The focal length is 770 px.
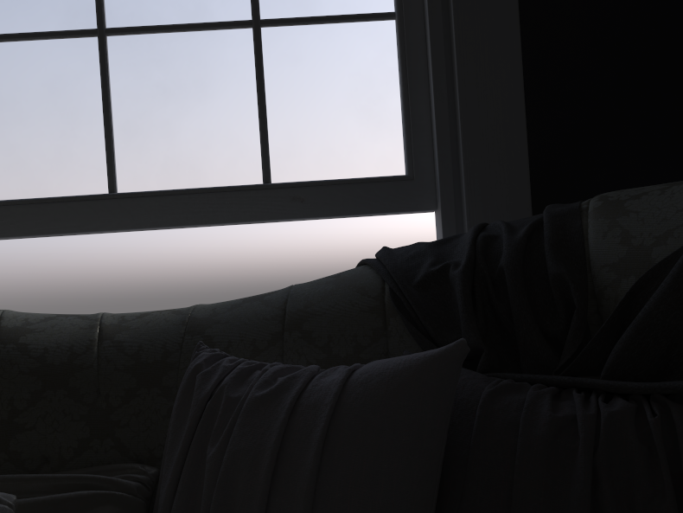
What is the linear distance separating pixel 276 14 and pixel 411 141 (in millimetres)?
518

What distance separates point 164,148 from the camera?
7.05ft

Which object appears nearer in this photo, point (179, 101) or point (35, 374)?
point (35, 374)

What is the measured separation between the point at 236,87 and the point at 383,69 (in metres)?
0.41

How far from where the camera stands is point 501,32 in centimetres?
209

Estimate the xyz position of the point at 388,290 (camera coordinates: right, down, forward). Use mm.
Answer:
(94, 68, 1532)

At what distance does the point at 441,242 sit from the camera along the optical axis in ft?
5.29

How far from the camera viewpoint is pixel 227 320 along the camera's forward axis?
157cm

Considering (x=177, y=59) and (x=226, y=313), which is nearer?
(x=226, y=313)

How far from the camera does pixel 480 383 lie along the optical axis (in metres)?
1.25

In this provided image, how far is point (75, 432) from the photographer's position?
1.43 metres

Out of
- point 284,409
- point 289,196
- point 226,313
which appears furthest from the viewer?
point 289,196

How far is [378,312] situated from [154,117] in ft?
3.31

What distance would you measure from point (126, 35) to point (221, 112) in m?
0.34

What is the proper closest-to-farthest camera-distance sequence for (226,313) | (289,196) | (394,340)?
(394,340)
(226,313)
(289,196)

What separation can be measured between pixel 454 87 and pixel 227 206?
697 millimetres

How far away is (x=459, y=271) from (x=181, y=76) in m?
1.11

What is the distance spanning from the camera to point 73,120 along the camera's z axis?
2141 mm

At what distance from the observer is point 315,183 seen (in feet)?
7.01

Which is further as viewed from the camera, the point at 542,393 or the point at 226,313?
the point at 226,313

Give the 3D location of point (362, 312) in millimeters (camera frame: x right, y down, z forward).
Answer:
(42, 111, 1509)

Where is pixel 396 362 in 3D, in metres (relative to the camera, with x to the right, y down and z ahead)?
(0.08, 0.16, 1.17)

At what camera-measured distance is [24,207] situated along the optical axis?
6.87 feet
